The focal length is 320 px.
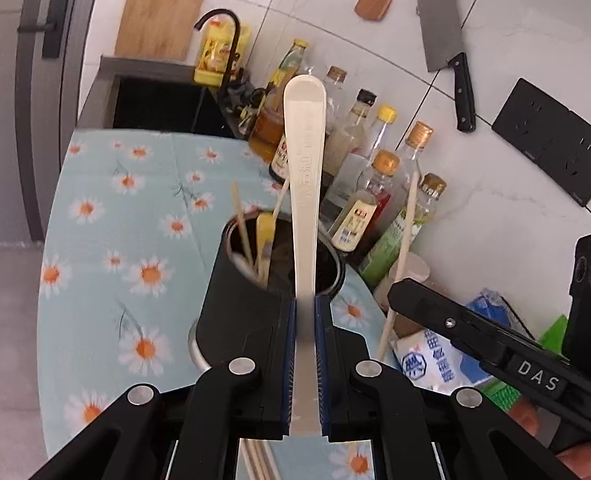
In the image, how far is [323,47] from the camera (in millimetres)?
692

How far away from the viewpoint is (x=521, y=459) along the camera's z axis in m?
0.044

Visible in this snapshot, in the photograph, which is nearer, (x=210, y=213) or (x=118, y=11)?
(x=210, y=213)

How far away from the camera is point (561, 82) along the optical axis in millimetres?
274

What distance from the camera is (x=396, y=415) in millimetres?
63

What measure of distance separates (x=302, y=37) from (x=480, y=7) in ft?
1.753

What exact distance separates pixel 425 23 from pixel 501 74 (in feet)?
0.573

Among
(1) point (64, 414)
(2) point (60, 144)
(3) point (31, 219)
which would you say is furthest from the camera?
(3) point (31, 219)

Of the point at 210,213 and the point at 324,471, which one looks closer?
the point at 324,471

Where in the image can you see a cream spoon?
[302,167]

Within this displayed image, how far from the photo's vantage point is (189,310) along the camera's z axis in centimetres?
37.7

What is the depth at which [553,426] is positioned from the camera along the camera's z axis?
115mm

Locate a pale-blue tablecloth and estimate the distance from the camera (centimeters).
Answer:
(110,210), 44.0 centimeters

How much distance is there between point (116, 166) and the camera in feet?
1.701

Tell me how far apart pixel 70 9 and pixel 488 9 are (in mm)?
1135

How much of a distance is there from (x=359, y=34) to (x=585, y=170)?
0.525 m

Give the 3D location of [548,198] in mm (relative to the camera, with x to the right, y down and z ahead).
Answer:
(321, -49, 319)

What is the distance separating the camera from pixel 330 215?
0.594 meters

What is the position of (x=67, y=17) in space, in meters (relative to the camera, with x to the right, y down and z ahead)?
(-0.751, -0.699, 0.663)
